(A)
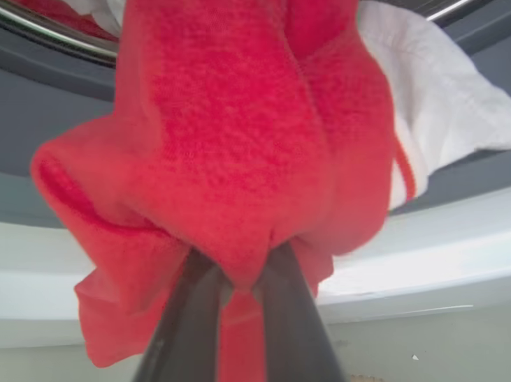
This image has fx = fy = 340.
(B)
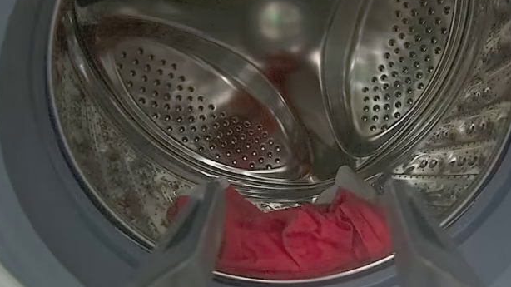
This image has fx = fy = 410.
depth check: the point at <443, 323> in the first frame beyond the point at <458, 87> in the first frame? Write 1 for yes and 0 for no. 1
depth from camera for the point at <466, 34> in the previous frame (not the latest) 16.5cm from the camera.
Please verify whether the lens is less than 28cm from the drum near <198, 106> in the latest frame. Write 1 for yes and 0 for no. 0
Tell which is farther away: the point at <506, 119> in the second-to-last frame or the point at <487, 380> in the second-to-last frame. the point at <487, 380> in the second-to-last frame
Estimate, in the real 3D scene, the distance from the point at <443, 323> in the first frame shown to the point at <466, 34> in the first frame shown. Around 40.9cm, point to point.
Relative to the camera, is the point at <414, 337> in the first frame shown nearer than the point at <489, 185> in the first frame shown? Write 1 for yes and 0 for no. 0
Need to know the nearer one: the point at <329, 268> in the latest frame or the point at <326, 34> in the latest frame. The point at <329, 268> in the latest frame.
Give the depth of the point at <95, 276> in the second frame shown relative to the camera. It's roughly 26.2cm from the lens.
